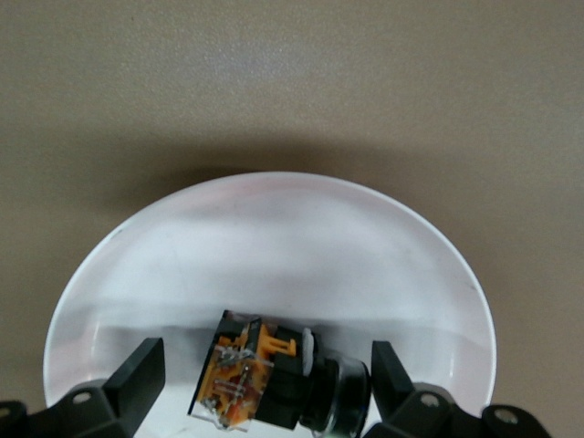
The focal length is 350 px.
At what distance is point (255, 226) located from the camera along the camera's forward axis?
5.63 inches

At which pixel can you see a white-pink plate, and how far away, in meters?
[274,197], 0.138 meters

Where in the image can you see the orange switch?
(274, 380)

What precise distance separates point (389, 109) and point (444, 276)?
7.2 cm

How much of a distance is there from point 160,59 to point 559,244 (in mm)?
181

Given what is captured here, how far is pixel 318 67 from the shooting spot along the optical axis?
0.13 meters

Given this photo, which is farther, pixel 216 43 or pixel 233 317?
pixel 233 317

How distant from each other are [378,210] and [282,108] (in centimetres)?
5.3

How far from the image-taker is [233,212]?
0.461 ft

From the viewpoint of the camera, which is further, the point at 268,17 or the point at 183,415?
the point at 183,415

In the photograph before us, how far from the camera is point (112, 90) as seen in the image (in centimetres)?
12.7

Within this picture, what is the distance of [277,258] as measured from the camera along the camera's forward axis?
0.486ft

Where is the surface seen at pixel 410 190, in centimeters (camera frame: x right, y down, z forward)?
(4.7, -1.2, 14.4)

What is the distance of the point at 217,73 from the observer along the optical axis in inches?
5.04

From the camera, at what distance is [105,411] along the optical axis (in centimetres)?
10.0

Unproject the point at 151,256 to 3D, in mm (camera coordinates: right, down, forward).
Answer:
(-58, 15, 144)

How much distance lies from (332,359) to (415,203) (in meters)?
0.07

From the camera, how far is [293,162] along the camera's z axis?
13.9 centimetres
